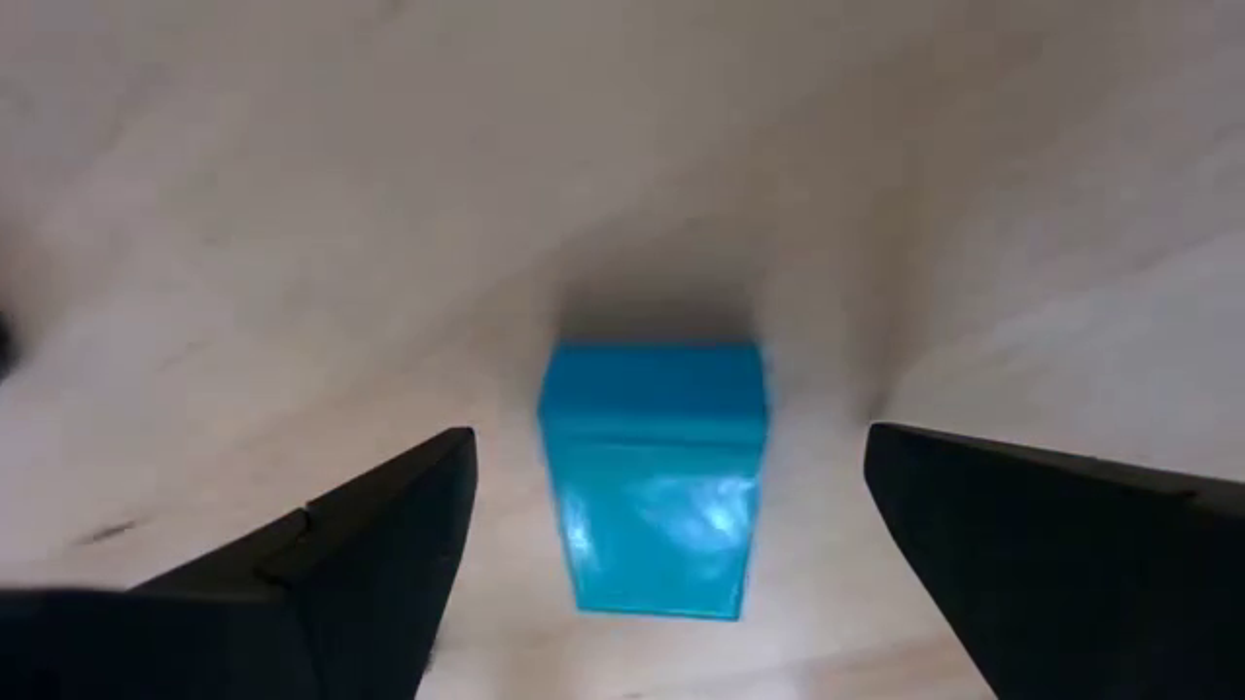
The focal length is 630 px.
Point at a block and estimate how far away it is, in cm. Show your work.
Position in the image: (652, 477)
Opposite edges: (551, 481), (759, 481)
Size in pixels = 759 - 551 = 208 px
Actual size ≈ 3.2 cm
Depth = focal length * actual size / size in pixels = 630 * 3.2 / 208 = 9.7 cm
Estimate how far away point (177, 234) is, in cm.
9.5
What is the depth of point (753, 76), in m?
0.073
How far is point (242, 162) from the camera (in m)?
0.086
